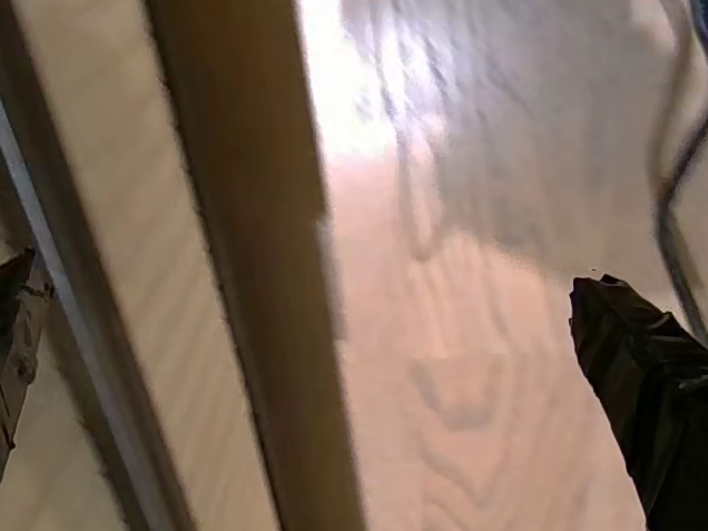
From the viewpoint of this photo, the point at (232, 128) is 0.409 m away.
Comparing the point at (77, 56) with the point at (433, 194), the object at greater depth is the point at (433, 194).
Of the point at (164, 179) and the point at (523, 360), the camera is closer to the point at (164, 179).
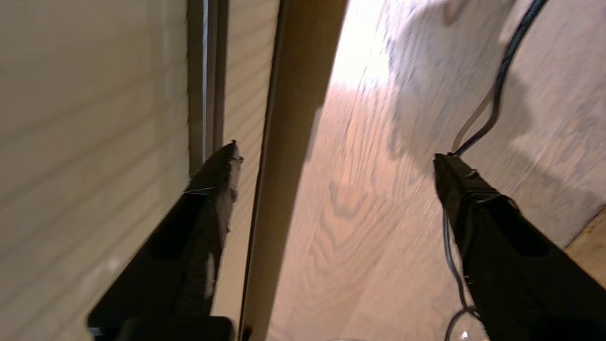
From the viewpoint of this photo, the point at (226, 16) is 0.216 m away.
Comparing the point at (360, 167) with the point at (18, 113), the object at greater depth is the point at (360, 167).
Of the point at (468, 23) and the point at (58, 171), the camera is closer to the point at (58, 171).
